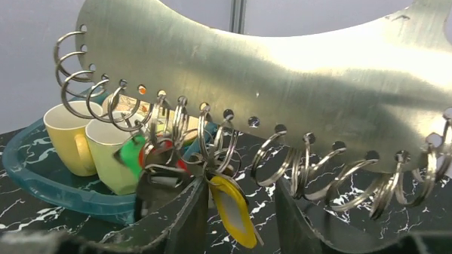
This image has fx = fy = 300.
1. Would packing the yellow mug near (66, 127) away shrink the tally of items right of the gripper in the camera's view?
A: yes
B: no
B
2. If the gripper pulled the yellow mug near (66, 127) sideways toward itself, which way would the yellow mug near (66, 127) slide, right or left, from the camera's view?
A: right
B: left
A
